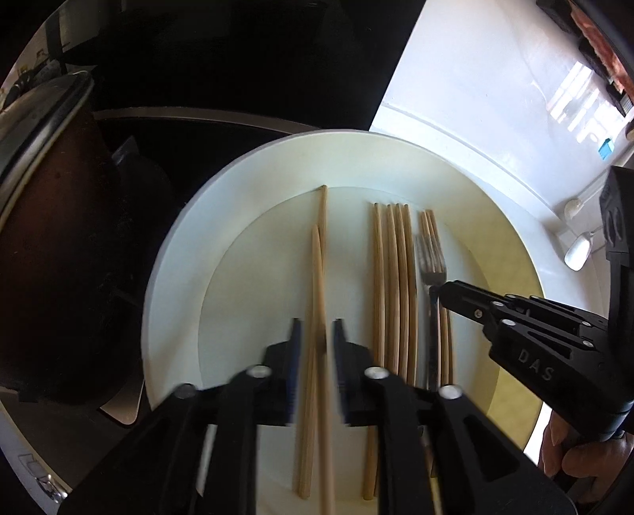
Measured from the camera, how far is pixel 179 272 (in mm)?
111

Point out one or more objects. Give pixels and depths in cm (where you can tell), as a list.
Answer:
- metal lid (31, 132)
- large cream plate (178, 257): 10.8 cm
- metal fork (430, 257): 18.7 cm
- white spoon (577, 253)

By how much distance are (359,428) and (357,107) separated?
0.299 m

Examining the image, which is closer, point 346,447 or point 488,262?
point 346,447

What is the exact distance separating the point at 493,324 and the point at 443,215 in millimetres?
152

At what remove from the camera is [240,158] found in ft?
0.424

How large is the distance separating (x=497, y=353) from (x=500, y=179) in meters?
0.390

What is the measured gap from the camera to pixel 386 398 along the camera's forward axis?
6.2cm

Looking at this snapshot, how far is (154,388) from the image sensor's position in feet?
0.237

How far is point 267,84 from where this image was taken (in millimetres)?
218

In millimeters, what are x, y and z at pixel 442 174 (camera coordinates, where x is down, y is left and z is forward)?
(-80, -110, 184)

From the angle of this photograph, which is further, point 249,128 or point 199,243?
point 249,128

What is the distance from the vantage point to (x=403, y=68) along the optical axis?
225 mm

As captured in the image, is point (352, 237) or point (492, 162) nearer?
point (352, 237)

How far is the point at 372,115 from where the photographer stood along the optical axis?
9.18 inches

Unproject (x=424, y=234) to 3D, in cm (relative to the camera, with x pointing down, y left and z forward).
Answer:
(-2.7, -9.6, 20.2)

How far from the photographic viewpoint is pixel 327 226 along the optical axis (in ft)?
0.615

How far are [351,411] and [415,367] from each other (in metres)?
0.106
